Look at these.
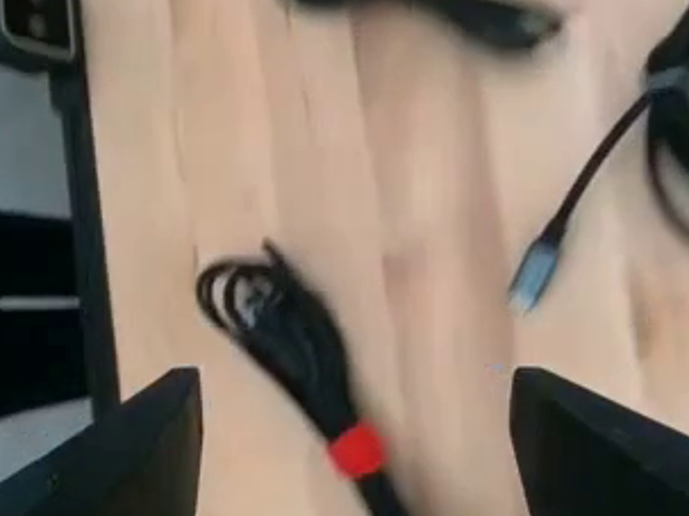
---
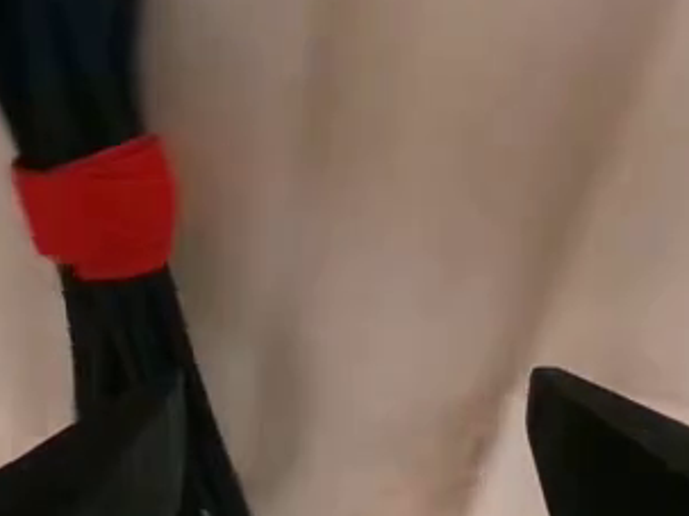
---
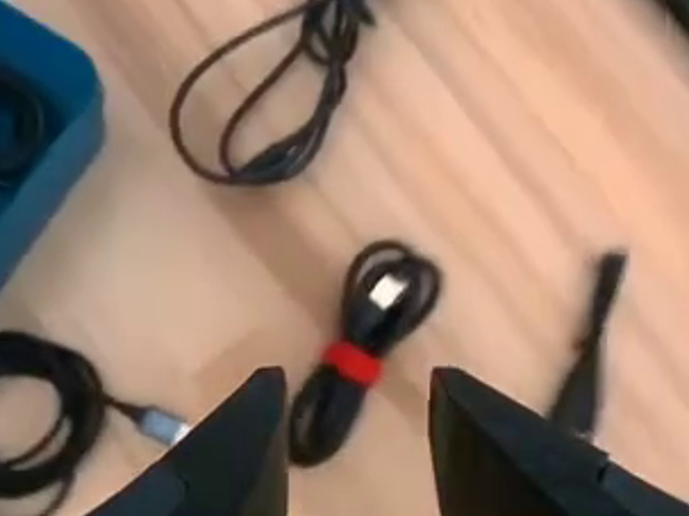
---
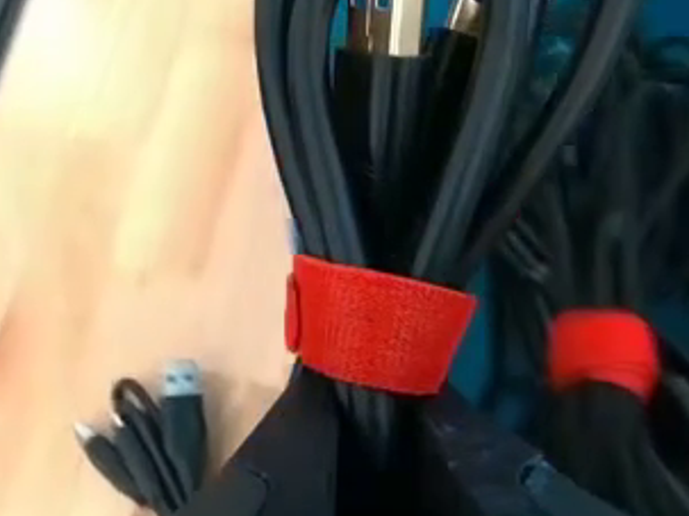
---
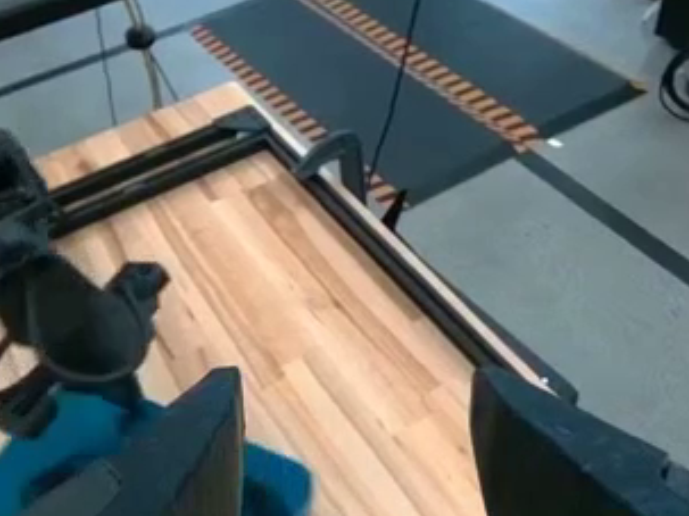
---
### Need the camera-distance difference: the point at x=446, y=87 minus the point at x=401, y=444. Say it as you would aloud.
one hundred ninety-five centimetres

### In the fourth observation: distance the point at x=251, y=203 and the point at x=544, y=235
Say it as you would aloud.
thirteen centimetres

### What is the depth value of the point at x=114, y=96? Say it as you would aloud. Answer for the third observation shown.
forty centimetres

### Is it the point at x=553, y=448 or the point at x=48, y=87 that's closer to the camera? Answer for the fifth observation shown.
the point at x=553, y=448

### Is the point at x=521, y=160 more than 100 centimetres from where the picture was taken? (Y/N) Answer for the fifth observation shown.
Y

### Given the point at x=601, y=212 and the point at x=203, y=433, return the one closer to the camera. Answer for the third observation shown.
the point at x=203, y=433

